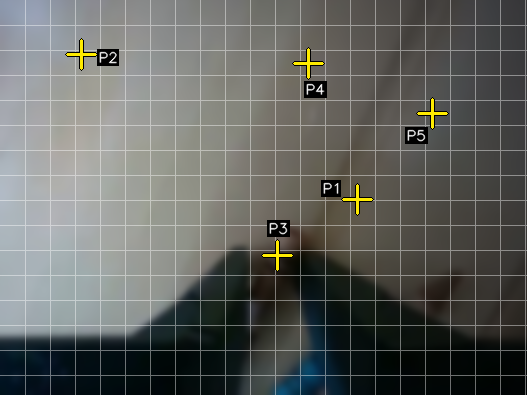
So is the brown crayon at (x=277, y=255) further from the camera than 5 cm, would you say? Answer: Yep.
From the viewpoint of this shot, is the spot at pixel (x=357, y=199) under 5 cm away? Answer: Nope.
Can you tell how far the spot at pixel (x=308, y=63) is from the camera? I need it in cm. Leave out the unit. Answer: 9.5
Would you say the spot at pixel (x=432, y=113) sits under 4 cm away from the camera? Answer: Nope.
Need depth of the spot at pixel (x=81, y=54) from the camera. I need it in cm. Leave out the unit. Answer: 10.2
